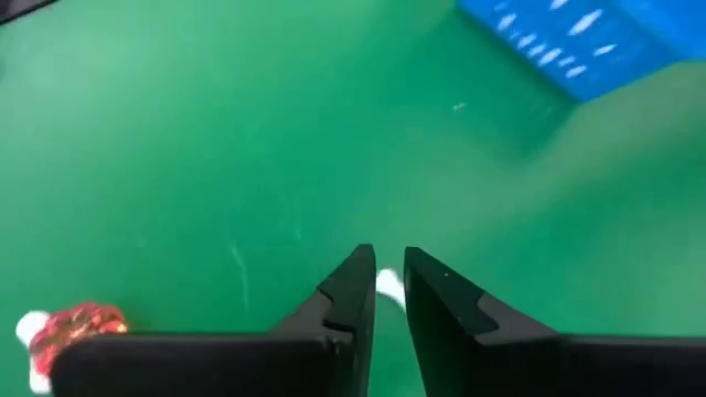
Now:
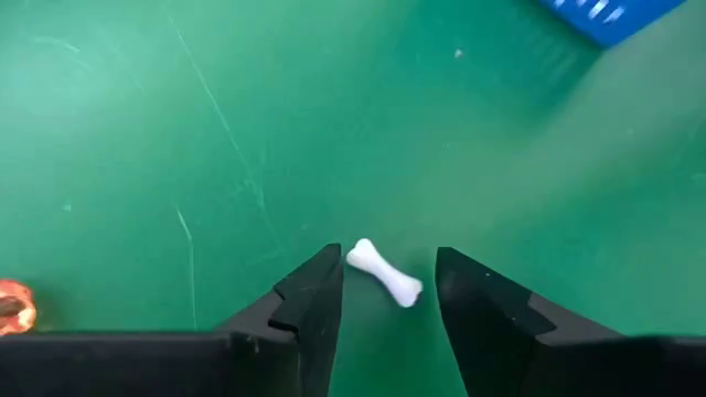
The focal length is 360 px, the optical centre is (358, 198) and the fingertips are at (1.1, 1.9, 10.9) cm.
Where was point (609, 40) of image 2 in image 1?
[584, 96]
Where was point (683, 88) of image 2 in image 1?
[645, 134]
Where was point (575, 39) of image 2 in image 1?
[555, 93]
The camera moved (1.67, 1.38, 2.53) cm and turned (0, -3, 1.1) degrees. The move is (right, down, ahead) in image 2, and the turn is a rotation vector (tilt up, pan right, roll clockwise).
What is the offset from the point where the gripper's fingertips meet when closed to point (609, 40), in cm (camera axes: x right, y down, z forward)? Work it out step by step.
In image 1: (584, 96)
Lens distortion: small
Corrected for the turn = (584, 96) rotated by (0, 3, -1.1) degrees = (609, 88)
Disparity in y = 88 - 40 = 48 px
Pixels from centre = 88 - 198 = -110 px
Depth = (focal length * move down - pixels from centre * move ahead) / disparity = (360 * 1.38 - (-110) * 2.53) / 48 = (496.8 - (-278.3)) / 48 = 775.1 / 48 = 16.1 cm
Right of the camera: about 11.4 cm
Down from the camera: about -7.2 cm
Offset = (right, down, depth) - fingertips = (11.4, -7.2, 16.1) - (1.1, 1.9, 10.9) = (10.3, -9.1, 5.2) cm
Between the fingers? no
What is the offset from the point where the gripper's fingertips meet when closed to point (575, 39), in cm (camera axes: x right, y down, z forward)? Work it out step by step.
In image 1: (555, 93)
Lens distortion: small
Corrected for the turn = (555, 93) rotated by (0, 3, -1.1) degrees = (578, 86)
Disparity in y = 86 - 39 = 47 px
Pixels from centre = 86 - 198 = -112 px
Depth = (focal length * move down - pixels from centre * move ahead) / disparity = (360 * 1.38 - (-112) * 2.53) / 47 = (496.8 - (-283.36)) / 47 = 780.16 / 47 = 16.6 cm
Right of the camera: about 10.2 cm
Down from the camera: about -7.5 cm
Offset = (right, down, depth) - fingertips = (10.2, -7.5, 16.6) - (1.1, 1.9, 10.9) = (9.1, -9.4, 5.7) cm
Between the fingers? no
